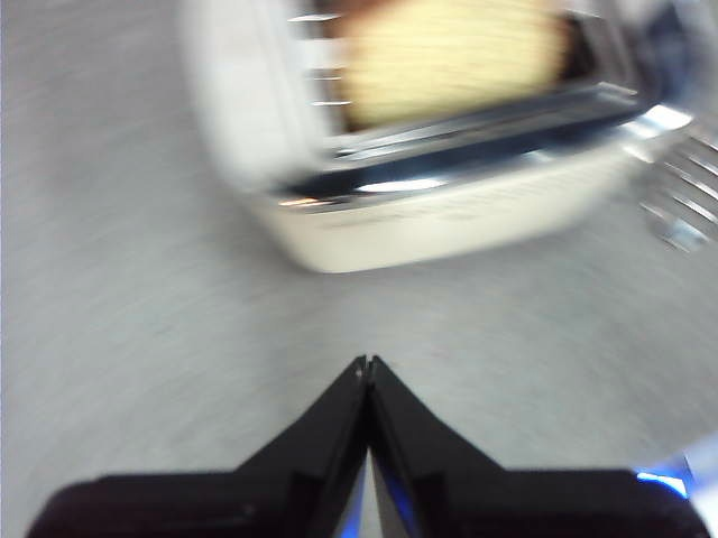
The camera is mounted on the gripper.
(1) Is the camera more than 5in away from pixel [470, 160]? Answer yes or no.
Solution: yes
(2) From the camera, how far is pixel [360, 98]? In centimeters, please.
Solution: 24.6cm
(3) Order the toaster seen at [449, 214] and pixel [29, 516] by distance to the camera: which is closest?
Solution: the toaster seen at [449, 214]
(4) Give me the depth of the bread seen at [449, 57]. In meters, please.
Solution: 0.248m
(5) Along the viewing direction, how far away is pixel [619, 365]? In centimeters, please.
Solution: 39.2cm
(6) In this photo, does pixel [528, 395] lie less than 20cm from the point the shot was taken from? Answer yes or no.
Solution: no
